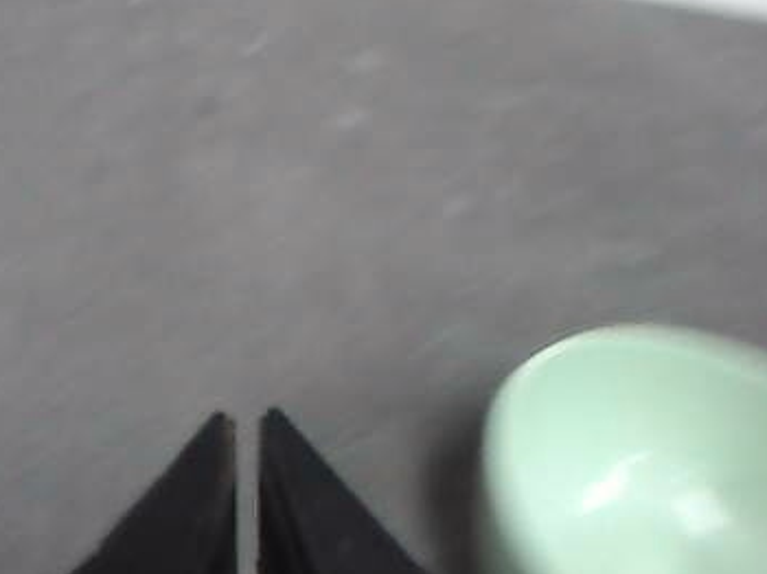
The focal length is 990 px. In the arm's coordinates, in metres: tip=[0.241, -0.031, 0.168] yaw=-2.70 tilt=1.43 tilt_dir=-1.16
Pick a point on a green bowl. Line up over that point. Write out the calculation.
Green bowl: pixel (693, 529)
Spot straight below the gripper: below the picture
Gap right in the picture ≈ 0.164 m
Gap up in the picture ≈ 0.130 m
Picture right, in the arm's axes = (cos(yaw), sin(yaw)) = (cos(-2.70), sin(-2.70)) = (-0.904, -0.427)
Picture up, in the arm's axes = (-sin(yaw), cos(yaw)) = (0.427, -0.904)
Move = gap right * picture right + gap up * picture up = 0.164 * (-0.904, -0.427) + 0.130 * (0.427, -0.904) = (-0.093, -0.188) m
Goal = tip + move = (0.241, -0.031) + (-0.093, -0.188) = (0.148, -0.219) m
Distance to move = sqrt((-0.093)^2 + (-0.188)^2) = 0.210 m
Lined up to begin with (within 0.02 m)? 0.210 >= 0.02, so no
